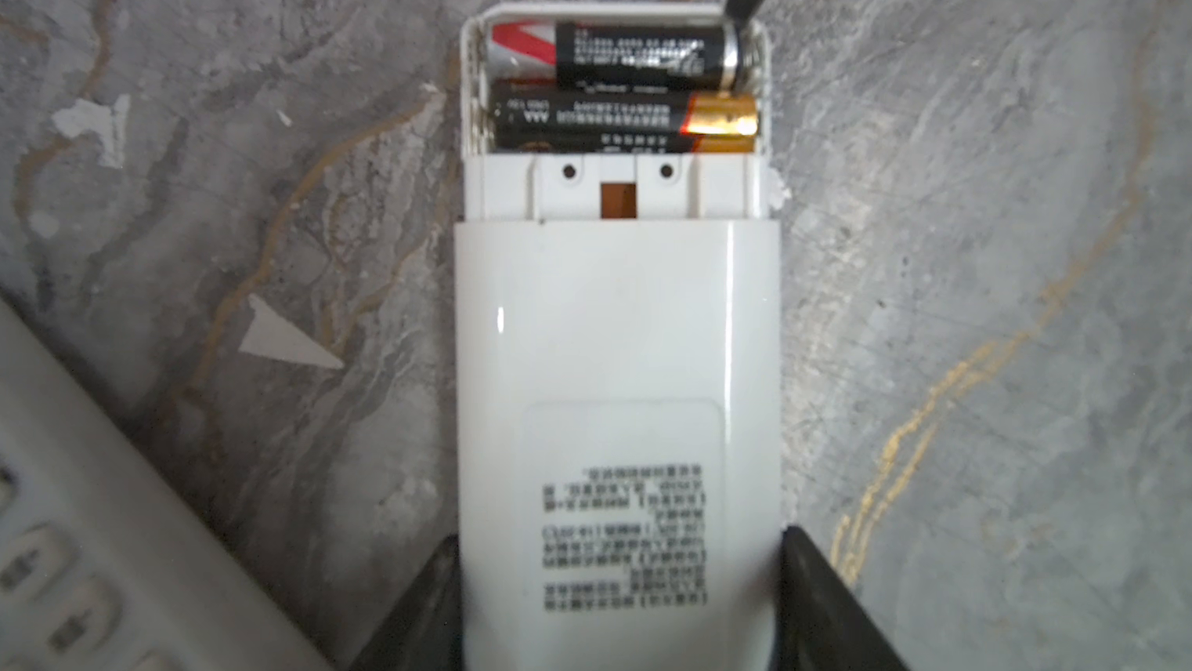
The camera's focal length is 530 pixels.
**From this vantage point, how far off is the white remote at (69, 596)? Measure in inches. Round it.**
It's 3 inches away.

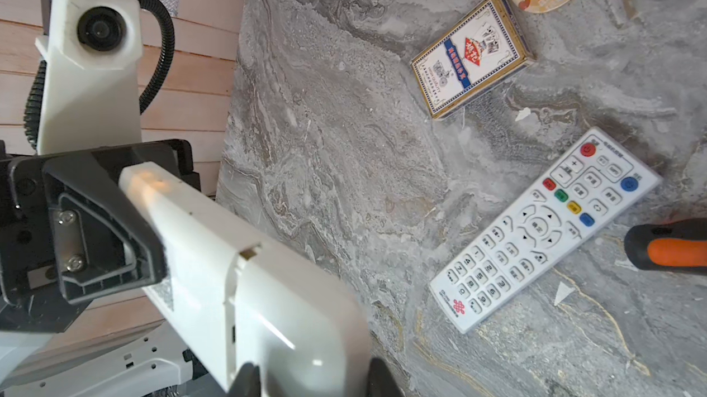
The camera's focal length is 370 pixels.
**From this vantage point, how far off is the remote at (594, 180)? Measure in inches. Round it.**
It's 10 inches away.

